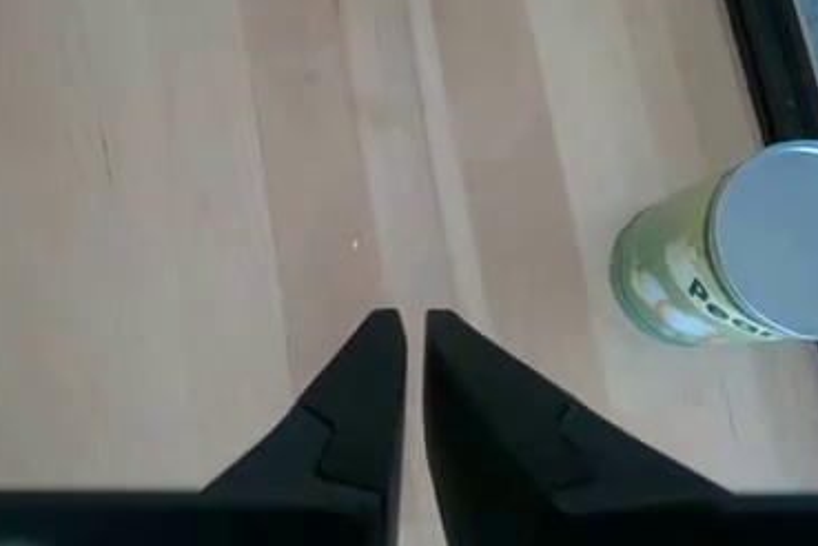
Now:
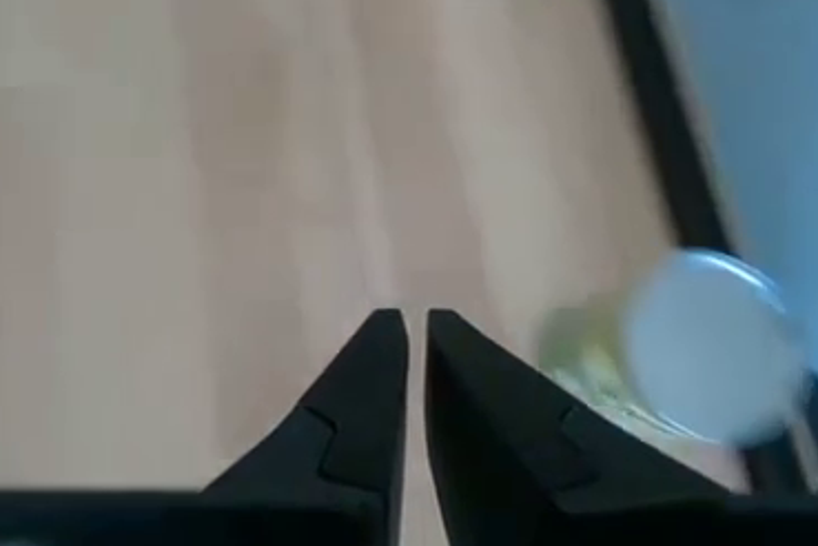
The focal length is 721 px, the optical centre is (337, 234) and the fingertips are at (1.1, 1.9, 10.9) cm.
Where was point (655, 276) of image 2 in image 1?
[745, 169]
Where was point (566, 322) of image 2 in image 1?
[646, 218]
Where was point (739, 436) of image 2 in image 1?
out of view
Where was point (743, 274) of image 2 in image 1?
out of view
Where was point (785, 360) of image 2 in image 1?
out of view
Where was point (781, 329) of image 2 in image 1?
out of view
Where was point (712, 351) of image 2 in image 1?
[809, 246]
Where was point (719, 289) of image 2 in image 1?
[817, 181]
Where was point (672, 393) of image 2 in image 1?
[765, 293]
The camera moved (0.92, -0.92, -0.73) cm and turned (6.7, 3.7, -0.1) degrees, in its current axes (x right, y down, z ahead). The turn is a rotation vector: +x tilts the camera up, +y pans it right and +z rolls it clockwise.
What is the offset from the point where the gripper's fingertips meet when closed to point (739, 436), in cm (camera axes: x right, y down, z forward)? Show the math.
Match in image 1: out of view, so can't triangulate
Estimated depth ≈ 25.1 cm
Right of the camera ≈ 14.2 cm
Down from the camera ≈ 7.1 cm
Offset = (right, down, depth) − fingertips = (14.2, 7.1, 25.1) − (1.1, 1.9, 10.9) = (13.1, 5.2, 14.2) cm
Between the fingers? no
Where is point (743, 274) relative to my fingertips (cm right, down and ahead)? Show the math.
Match in image 1: out of view, so can't triangulate
Estimated depth ≈ 26.7 cm
Right of the camera ≈ 15.2 cm
Down from the camera ≈ 1.5 cm
Offset = (right, down, depth) − fingertips = (15.2, 1.5, 26.7) − (1.1, 1.9, 10.9) = (14.1, -0.4, 15.8) cm
Between the fingers? no
